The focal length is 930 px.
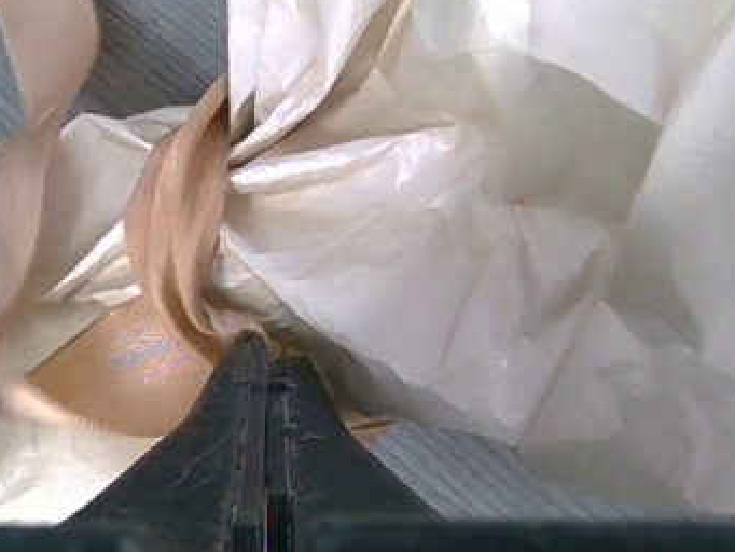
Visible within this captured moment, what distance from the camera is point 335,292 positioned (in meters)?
0.125

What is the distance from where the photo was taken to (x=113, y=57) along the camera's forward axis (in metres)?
0.207

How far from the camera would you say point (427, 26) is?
0.366 feet

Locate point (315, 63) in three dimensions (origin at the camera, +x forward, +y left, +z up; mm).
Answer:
(133, 8, 30)

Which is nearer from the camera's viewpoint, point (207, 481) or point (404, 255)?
point (207, 481)

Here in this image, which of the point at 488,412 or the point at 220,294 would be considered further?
the point at 220,294

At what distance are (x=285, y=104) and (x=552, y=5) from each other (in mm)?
50

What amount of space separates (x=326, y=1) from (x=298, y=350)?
1.96 inches

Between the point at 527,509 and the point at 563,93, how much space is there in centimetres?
10.7

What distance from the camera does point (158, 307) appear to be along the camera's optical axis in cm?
14.1

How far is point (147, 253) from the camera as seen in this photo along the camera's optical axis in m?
0.140

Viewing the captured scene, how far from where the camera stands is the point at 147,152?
150 mm

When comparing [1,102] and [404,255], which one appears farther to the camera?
[1,102]

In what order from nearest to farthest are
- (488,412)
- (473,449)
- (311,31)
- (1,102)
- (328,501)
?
(328,501) → (488,412) → (311,31) → (473,449) → (1,102)

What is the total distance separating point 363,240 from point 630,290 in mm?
40

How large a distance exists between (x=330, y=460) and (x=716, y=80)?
0.052 m

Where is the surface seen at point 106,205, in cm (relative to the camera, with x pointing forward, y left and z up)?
(15.1, 4.3, 1.2)

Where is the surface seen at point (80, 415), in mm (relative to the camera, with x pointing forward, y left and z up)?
(147, 46, -22)

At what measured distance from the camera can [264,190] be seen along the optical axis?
0.137m

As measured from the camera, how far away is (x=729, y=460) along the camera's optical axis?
0.325 feet

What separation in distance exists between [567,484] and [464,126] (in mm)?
46

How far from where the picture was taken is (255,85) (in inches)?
5.61

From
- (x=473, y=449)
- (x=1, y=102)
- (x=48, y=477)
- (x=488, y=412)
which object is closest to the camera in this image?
(x=488, y=412)
